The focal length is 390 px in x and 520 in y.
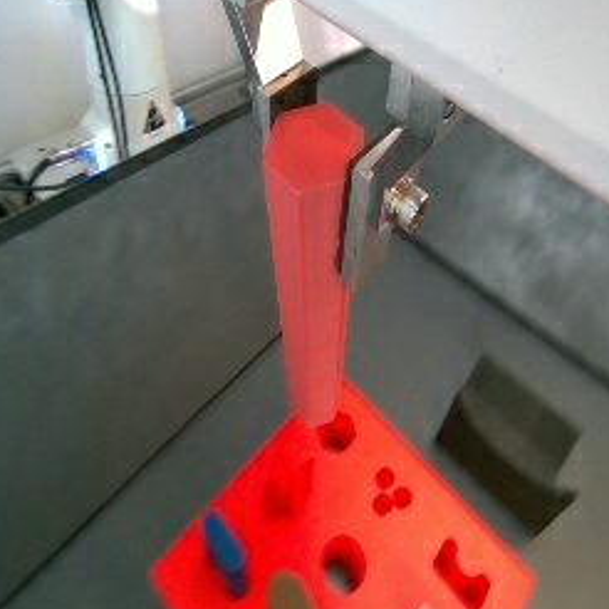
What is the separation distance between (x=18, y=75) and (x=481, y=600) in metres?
0.99

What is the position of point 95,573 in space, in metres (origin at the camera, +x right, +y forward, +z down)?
(-0.193, 0.350, 0.186)

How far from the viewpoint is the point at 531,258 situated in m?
0.56

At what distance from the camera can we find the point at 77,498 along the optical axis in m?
0.36

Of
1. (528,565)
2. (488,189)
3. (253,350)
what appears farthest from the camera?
(488,189)

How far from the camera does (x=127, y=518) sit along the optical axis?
37.8cm

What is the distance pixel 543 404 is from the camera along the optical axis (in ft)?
1.47

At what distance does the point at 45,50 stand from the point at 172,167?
57.1cm

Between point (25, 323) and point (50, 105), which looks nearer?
point (25, 323)

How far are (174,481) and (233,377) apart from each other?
112 millimetres

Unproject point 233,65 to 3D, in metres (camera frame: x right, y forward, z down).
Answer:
(-0.192, 1.048, -0.489)

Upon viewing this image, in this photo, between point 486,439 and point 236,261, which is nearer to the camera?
point 486,439

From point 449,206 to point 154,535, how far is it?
1.750 ft

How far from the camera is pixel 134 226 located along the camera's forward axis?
406 mm

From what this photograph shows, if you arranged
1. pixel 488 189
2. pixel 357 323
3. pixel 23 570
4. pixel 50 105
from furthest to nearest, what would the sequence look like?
pixel 50 105
pixel 488 189
pixel 357 323
pixel 23 570

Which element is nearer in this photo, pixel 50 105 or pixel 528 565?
pixel 528 565

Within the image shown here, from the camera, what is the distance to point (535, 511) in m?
0.39

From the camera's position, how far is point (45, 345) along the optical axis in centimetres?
35.3

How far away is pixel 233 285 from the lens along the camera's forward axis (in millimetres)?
472

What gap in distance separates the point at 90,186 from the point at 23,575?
0.920ft

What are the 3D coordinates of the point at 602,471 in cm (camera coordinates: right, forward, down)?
(34.3, 44.8, 14.4)

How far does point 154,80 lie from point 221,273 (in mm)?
256

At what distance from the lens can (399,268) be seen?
0.61 meters
